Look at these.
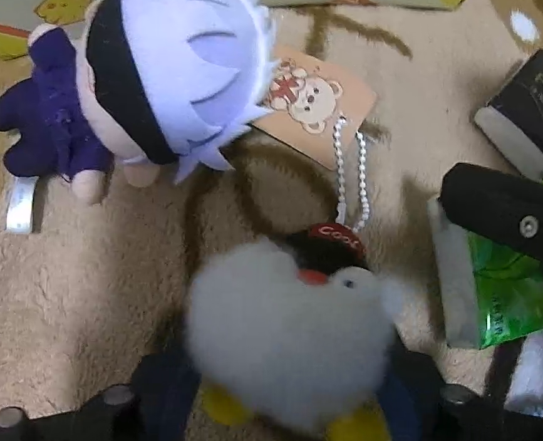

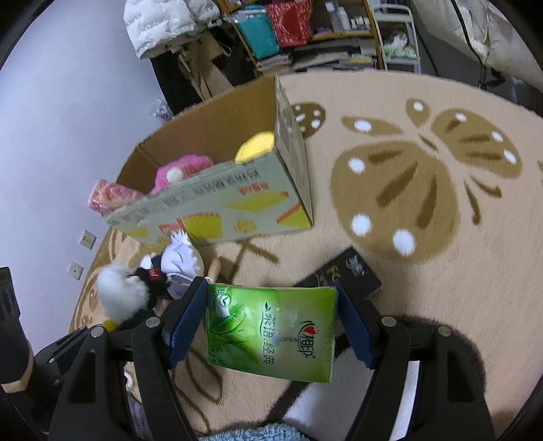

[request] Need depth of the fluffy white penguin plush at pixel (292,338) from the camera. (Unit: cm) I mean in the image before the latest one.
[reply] 9.2
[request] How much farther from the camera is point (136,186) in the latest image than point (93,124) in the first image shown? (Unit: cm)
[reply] 15.6
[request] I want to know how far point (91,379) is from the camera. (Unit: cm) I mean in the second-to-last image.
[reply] 12.0
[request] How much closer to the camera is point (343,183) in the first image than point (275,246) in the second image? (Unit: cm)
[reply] 7.9
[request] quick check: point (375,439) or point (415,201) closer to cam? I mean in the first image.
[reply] point (375,439)
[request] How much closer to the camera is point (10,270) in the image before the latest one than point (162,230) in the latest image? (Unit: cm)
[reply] 9.8
